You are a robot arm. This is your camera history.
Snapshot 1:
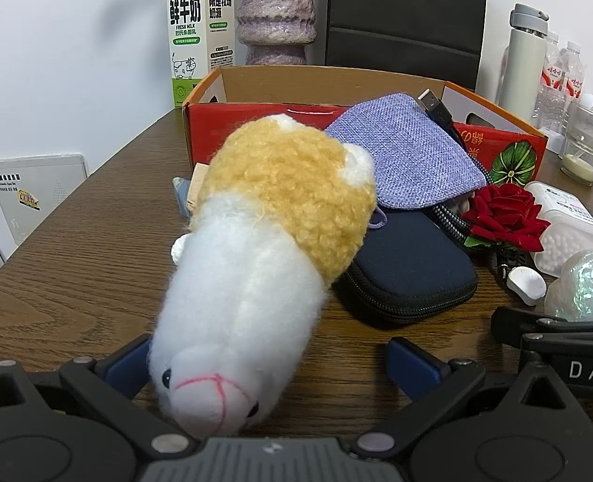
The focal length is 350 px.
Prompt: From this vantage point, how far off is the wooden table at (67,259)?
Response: 19.9 centimeters

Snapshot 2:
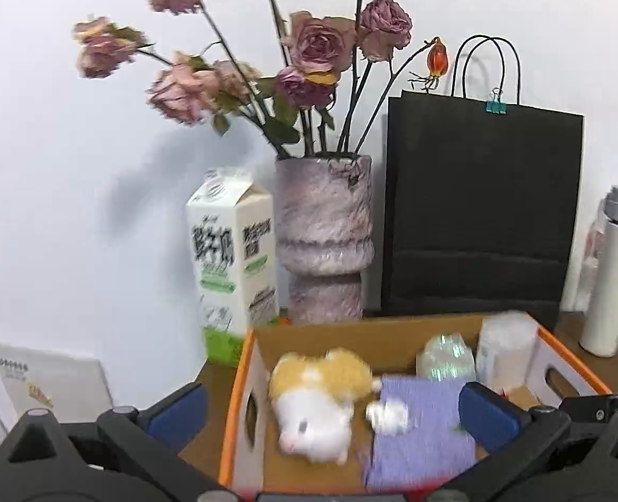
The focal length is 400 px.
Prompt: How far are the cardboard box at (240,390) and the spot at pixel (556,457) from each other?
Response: 27.3 centimeters

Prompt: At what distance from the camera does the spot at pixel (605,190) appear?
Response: 52.6 centimeters

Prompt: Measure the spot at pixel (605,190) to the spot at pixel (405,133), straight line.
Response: 39.0 centimeters

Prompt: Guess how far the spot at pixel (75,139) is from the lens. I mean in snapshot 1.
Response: 72.6 centimeters

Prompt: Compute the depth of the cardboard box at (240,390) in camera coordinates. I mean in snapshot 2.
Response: 30.9 centimeters

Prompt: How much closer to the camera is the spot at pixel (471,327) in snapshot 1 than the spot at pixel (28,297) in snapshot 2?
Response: 55.4 centimeters

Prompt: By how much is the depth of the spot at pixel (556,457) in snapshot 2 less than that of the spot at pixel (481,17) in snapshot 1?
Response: 34.9 centimeters

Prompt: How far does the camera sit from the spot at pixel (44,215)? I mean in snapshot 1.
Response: 86.0 centimeters

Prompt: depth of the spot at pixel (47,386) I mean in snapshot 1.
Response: 7.3 centimeters

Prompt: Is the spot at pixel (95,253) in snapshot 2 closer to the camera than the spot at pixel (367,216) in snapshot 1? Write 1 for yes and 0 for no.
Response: 0

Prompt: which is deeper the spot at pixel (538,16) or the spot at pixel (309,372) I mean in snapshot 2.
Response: the spot at pixel (538,16)

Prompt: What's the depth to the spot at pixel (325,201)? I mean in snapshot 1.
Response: 10.3 centimeters

